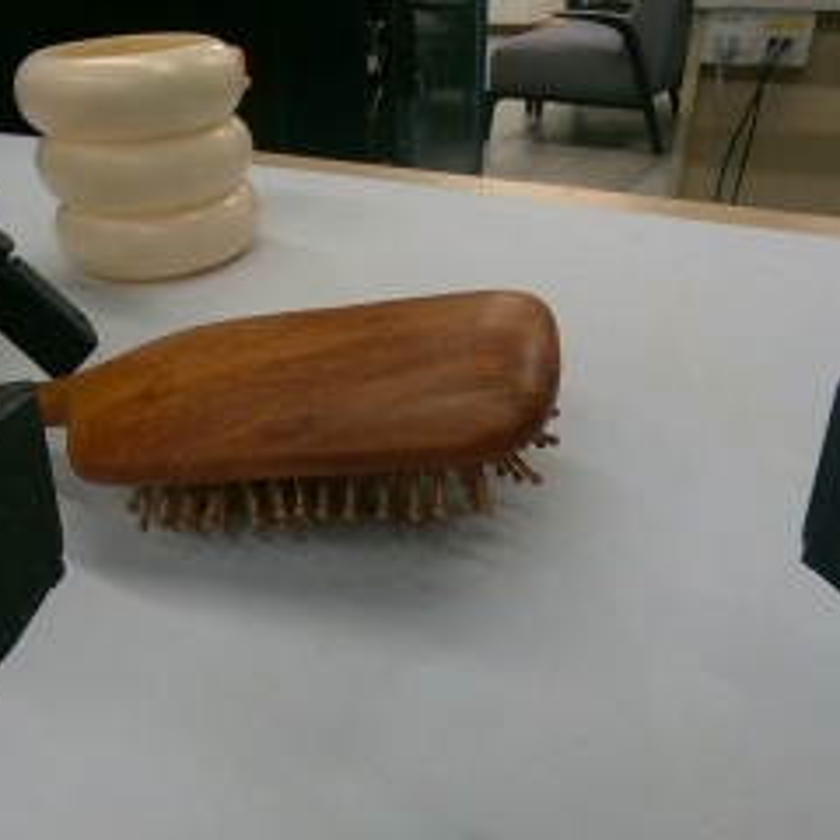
Does the cup fall inside the left half of the frame?
A) yes
B) no
Answer: A
Which way should the camera pan to bring the cup to the middle of the frame: left or right?
A) right
B) left
Answer: B
